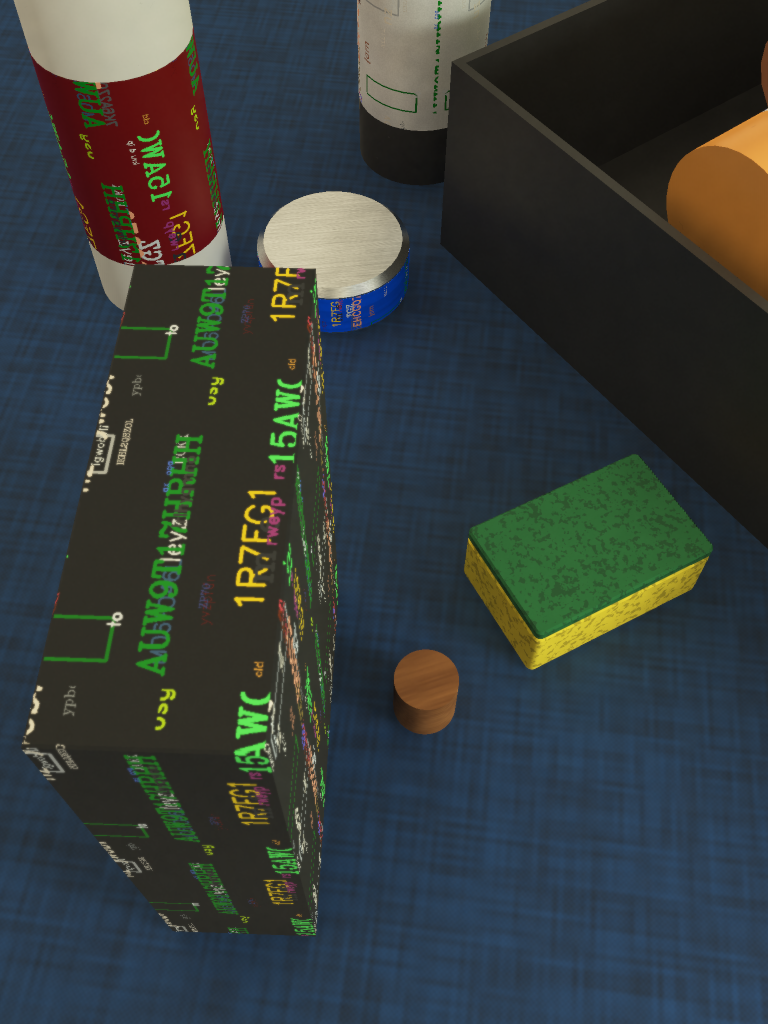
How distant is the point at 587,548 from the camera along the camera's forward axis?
1.502 ft

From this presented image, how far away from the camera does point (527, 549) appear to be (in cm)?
45.7

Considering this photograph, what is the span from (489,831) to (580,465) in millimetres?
195

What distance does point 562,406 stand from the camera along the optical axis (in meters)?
0.550

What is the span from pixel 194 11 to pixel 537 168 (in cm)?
38.1

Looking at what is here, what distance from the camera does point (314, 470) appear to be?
334mm

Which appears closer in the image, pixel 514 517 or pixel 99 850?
pixel 99 850

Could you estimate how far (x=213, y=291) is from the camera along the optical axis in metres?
0.312

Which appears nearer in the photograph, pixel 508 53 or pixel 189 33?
pixel 189 33

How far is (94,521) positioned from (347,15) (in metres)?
0.605

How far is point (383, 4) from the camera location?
0.555m

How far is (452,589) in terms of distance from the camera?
489mm

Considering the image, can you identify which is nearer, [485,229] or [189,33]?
[189,33]

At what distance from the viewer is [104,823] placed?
28.3 cm

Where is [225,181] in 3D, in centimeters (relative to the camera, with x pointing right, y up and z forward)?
(-10.0, 20.8, 64.9)

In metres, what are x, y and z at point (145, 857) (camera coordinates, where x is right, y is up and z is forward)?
(-0.072, -0.105, 0.312)

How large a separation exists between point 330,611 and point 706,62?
44.5 centimetres
